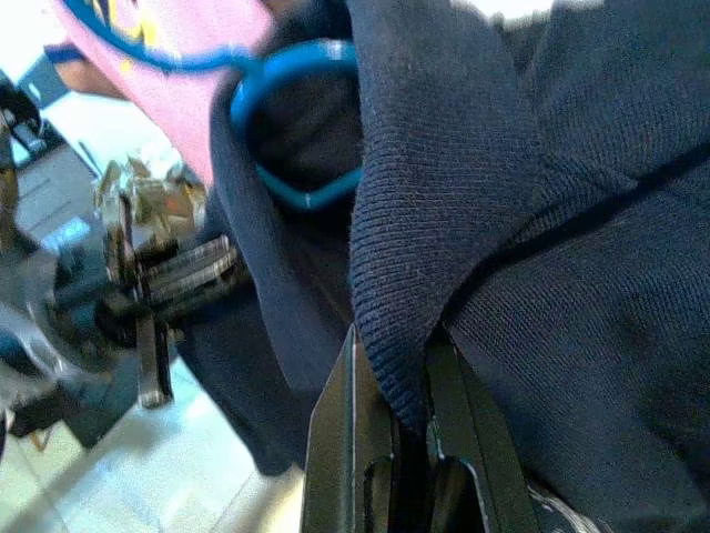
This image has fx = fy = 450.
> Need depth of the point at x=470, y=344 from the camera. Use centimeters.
10.1
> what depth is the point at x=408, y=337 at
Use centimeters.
7.2
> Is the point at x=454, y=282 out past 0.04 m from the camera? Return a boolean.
True
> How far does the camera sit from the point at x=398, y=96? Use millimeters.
82
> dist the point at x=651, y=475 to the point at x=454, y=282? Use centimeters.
7.6
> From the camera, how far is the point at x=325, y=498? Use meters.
0.061
